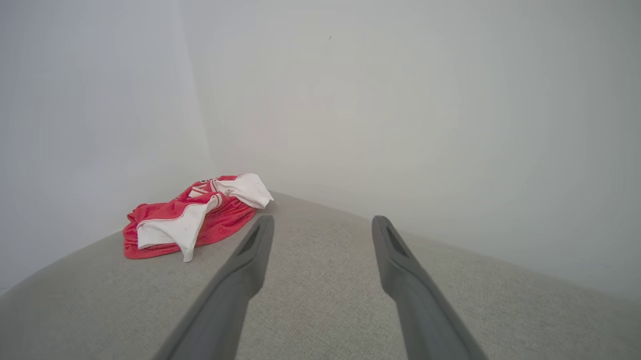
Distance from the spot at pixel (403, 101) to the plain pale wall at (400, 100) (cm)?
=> 0.6 centimeters
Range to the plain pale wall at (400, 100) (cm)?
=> 50.5 centimeters
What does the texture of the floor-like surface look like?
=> Fine, speckled grey
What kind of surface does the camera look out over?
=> It is a flat grey surface in a corner, with plain pale walls behind it.
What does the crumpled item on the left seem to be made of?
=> Soft fabric
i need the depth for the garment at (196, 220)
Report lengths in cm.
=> 38.9 centimeters
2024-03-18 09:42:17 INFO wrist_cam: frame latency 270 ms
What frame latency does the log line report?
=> 270 ms
